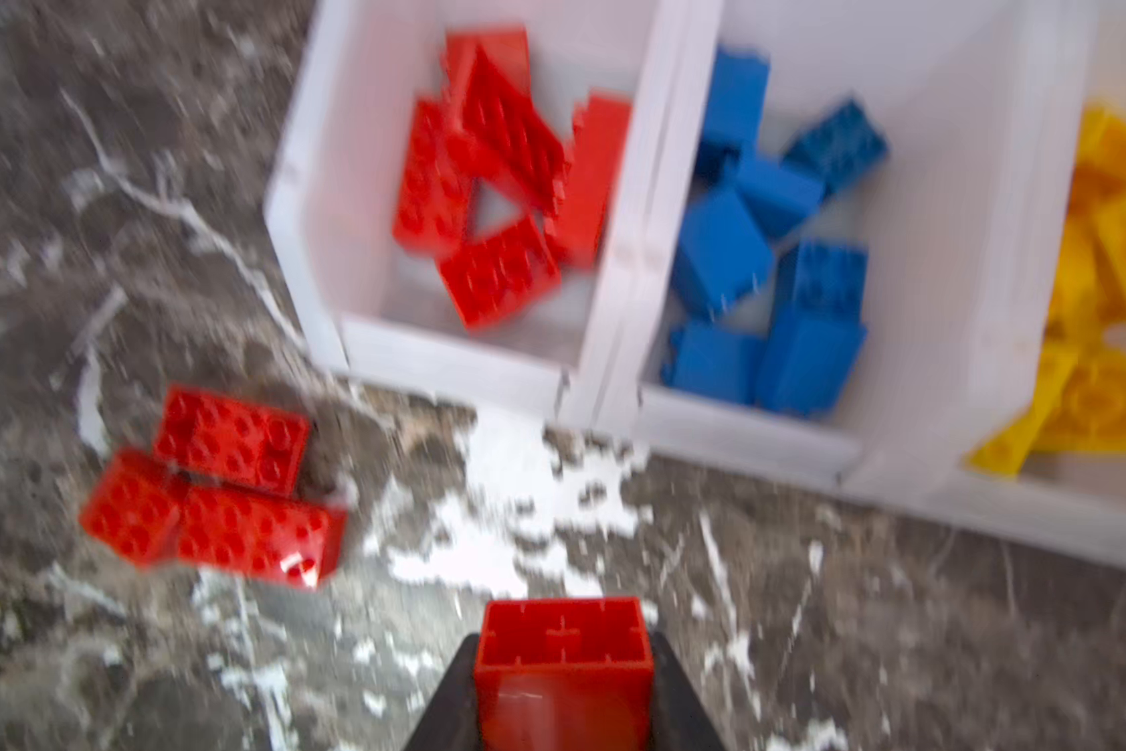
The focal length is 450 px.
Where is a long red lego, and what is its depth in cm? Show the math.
Position in the image: (565, 654)
Opposite edges: (478, 700), (649, 700)
Size in pixels = 649 - 478 = 171 px
Real size: about 3.0 cm
Distance from the camera = focal length * real size / size in pixels = 450 * 3.0 / 171 = 7.9 cm
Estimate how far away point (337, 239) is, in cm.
17.0
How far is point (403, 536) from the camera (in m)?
0.218
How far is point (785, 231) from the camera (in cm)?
20.9
